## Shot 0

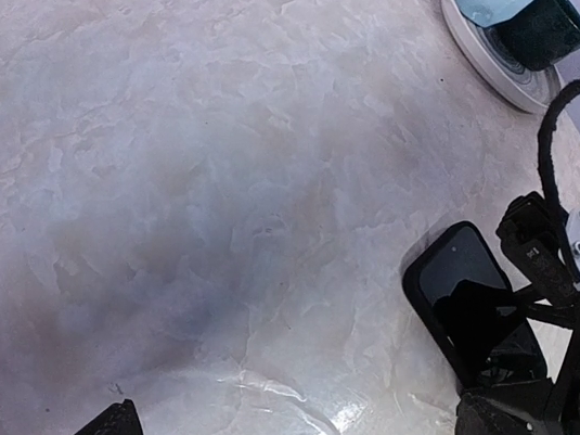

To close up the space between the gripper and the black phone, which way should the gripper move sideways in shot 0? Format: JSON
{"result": "right"}

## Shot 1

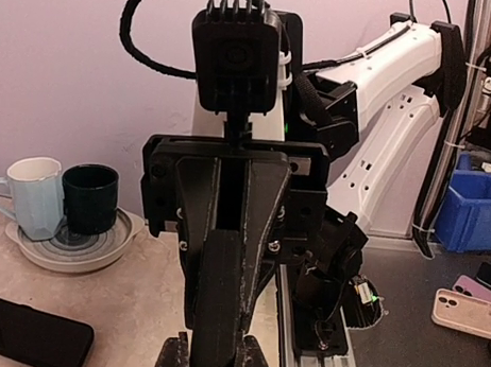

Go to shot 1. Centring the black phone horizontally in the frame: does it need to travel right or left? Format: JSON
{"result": "right"}

